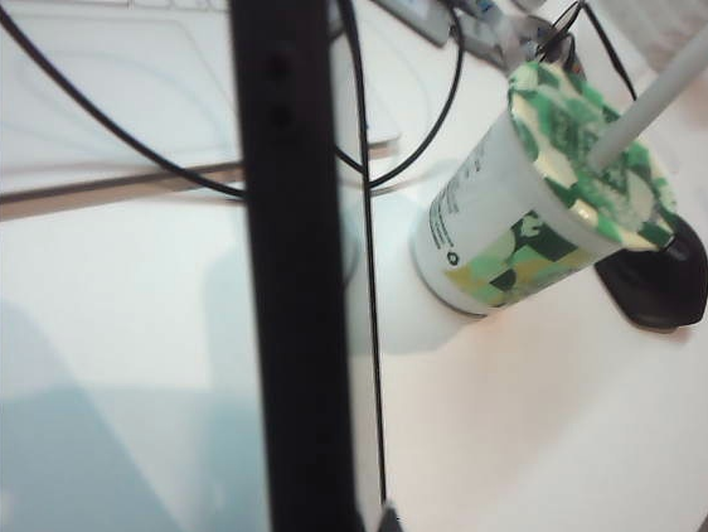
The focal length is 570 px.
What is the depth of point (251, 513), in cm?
18.5
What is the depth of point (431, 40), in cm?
38.8
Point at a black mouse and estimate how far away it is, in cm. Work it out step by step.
Location: (662, 286)
Endpoints: (619, 307), (707, 259)
Size in pixels = √((707 − 619)² + (307 − 259)²) = 100 px
True size ≈ 6.4 cm
Distance from the camera = focal length × true size ÷ size in pixels = 570 × 6.4 ÷ 100 = 36.5 cm
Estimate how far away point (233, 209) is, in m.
0.23
